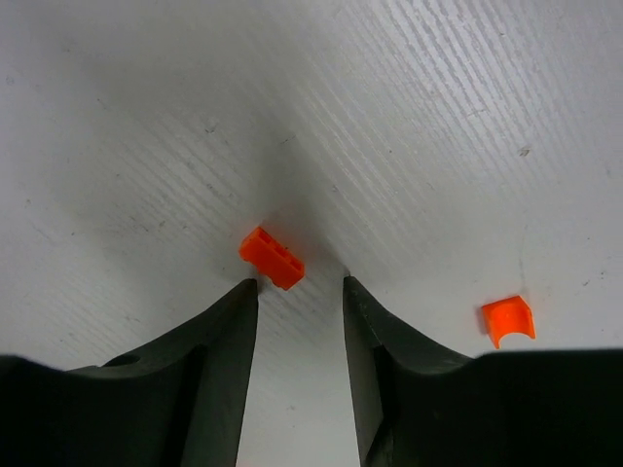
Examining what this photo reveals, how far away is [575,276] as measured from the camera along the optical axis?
0.150 m

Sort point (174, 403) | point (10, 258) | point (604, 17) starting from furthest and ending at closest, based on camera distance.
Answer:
point (10, 258) > point (604, 17) > point (174, 403)

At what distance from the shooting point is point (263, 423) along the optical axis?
7.49 inches

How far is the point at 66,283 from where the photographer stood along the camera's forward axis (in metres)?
0.153

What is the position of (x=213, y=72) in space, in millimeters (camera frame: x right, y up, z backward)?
(-31, 50, -117)

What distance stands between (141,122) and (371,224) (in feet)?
0.279

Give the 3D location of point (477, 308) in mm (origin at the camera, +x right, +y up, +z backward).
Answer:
(67, -30, -157)

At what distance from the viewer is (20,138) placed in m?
0.126

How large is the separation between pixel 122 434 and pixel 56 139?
0.370ft

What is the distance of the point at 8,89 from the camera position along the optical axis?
0.392 feet

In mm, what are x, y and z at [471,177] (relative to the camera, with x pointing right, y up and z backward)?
(54, 20, -132)

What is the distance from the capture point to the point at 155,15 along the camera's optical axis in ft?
0.361

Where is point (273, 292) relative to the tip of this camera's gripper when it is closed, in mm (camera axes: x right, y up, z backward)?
(-11, -3, -5)

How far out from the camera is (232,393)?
0.100 meters

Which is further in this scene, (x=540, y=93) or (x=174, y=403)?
(x=540, y=93)

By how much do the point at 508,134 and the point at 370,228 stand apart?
0.055 m

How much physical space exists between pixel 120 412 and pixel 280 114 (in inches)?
3.81

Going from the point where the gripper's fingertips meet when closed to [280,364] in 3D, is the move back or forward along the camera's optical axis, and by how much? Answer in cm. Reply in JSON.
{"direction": "forward", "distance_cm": 2.3}

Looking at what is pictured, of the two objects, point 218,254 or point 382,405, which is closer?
point 382,405

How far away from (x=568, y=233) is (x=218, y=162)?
12.9cm

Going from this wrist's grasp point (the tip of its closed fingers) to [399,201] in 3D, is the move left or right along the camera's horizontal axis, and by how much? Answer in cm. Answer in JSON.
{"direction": "right", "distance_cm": 3.6}

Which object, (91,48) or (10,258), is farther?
(10,258)

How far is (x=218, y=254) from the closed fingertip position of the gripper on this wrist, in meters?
0.033

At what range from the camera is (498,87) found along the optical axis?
0.388 ft

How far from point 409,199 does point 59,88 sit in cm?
11.9

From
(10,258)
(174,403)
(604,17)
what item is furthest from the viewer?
(10,258)

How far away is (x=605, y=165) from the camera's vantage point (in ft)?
0.425
